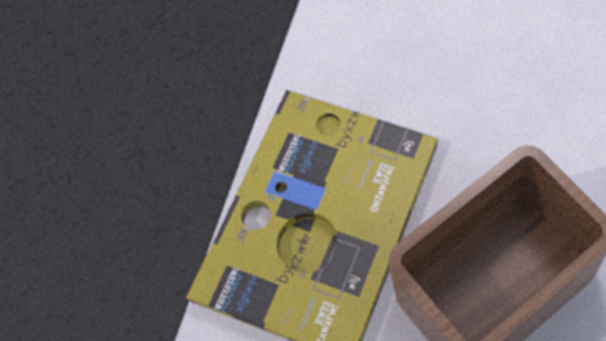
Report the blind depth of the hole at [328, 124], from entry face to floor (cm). 0.5
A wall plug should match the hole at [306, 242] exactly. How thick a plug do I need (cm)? 3.7
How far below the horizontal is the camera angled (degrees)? 66
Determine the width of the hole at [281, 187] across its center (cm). 0.8
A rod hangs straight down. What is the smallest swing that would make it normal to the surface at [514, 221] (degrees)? 0
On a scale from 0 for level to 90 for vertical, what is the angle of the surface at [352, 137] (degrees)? 0
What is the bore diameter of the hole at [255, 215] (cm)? 1.9
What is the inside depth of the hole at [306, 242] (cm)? 1.0
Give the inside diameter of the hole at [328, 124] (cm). 1.6
